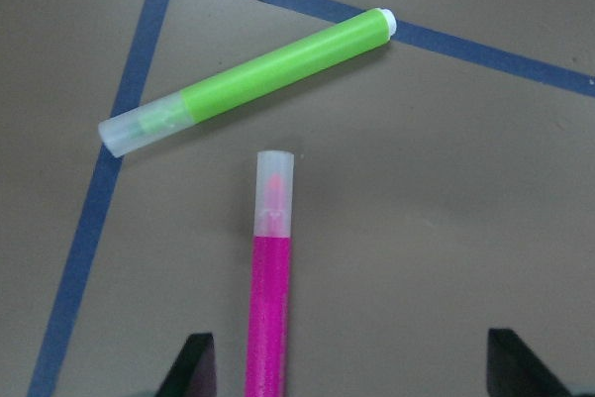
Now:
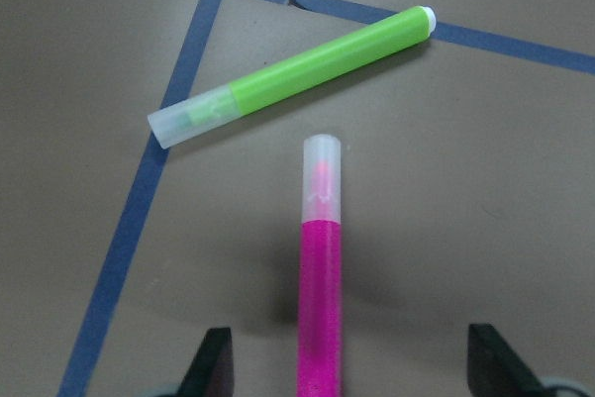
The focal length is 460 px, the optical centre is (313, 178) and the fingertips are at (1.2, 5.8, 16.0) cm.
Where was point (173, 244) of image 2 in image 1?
[131, 250]
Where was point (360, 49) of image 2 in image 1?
[317, 58]
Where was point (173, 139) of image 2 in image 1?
[126, 148]
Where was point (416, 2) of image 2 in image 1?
out of view
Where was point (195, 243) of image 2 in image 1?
[151, 250]
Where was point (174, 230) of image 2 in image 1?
[131, 237]
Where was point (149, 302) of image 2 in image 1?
[111, 305]
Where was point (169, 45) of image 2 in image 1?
[118, 39]
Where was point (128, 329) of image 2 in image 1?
[91, 329]
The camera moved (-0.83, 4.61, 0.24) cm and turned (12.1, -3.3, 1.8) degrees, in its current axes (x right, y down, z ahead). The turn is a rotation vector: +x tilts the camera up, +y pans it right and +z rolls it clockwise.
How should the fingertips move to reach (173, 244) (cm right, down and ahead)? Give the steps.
Match in image 1: (131, 250)
Lens distortion: small
With the camera's turn undone = (131, 250) rotated by (-12.1, 3.3, -1.8) degrees = (155, 357)
Disparity in y = 357 − 244 = 113 px
Pixels from centre = 357 − 178 = 179 px
Depth = (focal length × move down − pixels from centre × move ahead) ÷ disparity = (460 × 4.61 − 179 × 0.24) ÷ 113 = (2120.6 − 42.96) ÷ 113 = 2077.64 ÷ 113 = 18.4 cm
Right of the camera = (x − centre x) × depth ÷ focal length = (173 − 313) × 18.4 ÷ 460 = -5.6 cm
Down from the camera = (y − centre y) × depth ÷ focal length = (244 − 178) × 18.4 ÷ 460 = 2.6 cm
Offset = (right, down, depth) − fingertips = (-5.6, 2.6, 18.4) − (1.2, 5.8, 16.0) = (-6.8, -3.2, 2.4) cm
Would closing now pinch that exact spot? no
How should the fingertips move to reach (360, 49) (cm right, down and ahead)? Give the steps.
Match in image 1: (317, 58)
Lens distortion: small
With the camera's turn undone = (317, 58) rotated by (-12.1, 3.3, -1.8) degrees = (341, 157)
Disparity in y = 157 − 49 = 108 px
Pixels from centre = 157 − 178 = -21 px
Depth = (focal length × move down − pixels from centre × move ahead) ÷ disparity = (460 × 4.61 − (-21) × 0.24) ÷ 108 = (2120.6 − (-5.04)) ÷ 108 = 2125.64 ÷ 108 = 19.7 cm
Right of the camera = (x − centre x) × depth ÷ focal length = (360 − 313) × 19.7 ÷ 460 = 2.0 cm
Down from the camera = (y − centre y) × depth ÷ focal length = (49 − 178) × 19.7 ÷ 460 = -5.5 cm
Offset = (right, down, depth) − fingertips = (2.0, -5.5, 19.7) − (1.2, 5.8, 16.0) = (0.8, -11.3, 3.7) cm
Would closing now pinch that exact spot? no
